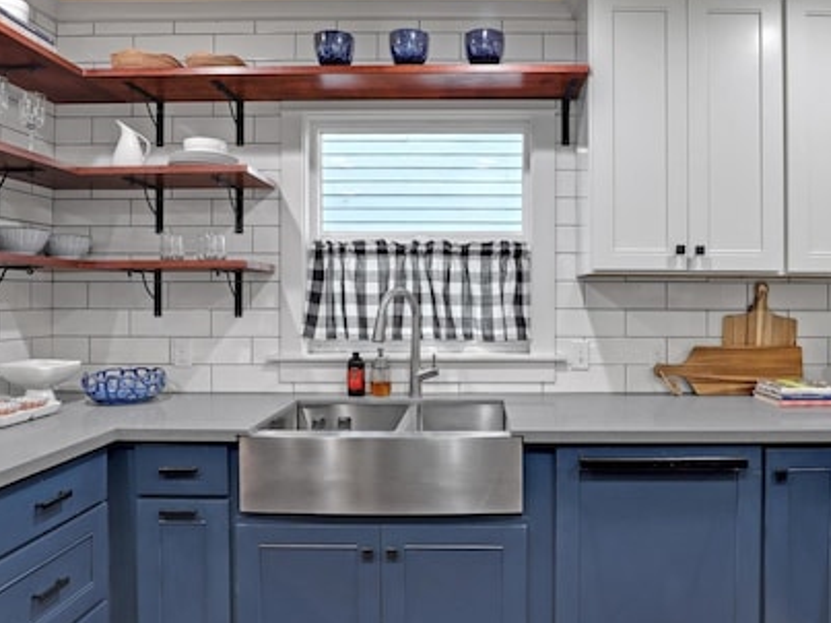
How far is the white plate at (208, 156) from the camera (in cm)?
287.5
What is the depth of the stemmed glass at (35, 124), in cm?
261.5
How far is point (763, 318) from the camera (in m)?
3.199
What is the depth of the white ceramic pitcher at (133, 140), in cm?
291.6
